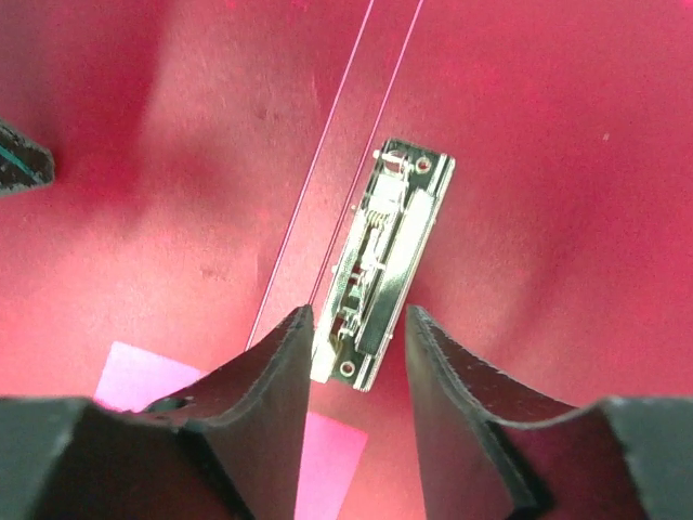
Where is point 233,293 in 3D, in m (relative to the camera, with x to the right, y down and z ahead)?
(-0.047, 0.014, 0.195)

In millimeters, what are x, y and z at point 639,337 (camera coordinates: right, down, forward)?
(128, 34, 198)

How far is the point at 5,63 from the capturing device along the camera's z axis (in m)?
0.19

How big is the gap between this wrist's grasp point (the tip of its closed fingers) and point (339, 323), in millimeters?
38

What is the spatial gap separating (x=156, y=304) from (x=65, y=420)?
6.78 inches

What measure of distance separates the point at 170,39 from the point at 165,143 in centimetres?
4.0

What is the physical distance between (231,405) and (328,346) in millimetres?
115

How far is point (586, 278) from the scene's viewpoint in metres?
0.20

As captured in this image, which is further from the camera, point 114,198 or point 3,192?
point 114,198

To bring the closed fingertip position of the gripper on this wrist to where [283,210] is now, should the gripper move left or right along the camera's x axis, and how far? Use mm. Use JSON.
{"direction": "left", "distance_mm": 30}

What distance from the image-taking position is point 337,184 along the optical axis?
0.19 meters

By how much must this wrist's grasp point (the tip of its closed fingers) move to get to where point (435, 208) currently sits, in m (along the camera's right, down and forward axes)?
(0.032, -0.038, 0.037)

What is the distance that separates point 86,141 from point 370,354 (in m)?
0.14

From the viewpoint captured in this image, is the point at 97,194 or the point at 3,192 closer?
the point at 3,192

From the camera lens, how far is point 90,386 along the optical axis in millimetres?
199

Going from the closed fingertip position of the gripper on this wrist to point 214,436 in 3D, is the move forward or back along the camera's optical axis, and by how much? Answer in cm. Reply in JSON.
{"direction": "back", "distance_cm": 9.7}

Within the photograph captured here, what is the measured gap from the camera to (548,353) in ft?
0.65

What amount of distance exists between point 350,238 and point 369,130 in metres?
0.04

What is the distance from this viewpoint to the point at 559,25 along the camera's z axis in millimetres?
186

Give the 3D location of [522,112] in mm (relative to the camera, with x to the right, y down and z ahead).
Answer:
(72, -61, 189)

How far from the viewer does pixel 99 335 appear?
197 mm

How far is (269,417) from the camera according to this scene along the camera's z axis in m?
0.08

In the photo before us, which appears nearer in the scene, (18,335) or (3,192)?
(3,192)

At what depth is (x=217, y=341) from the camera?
0.647ft

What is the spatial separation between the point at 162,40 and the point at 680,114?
0.701ft
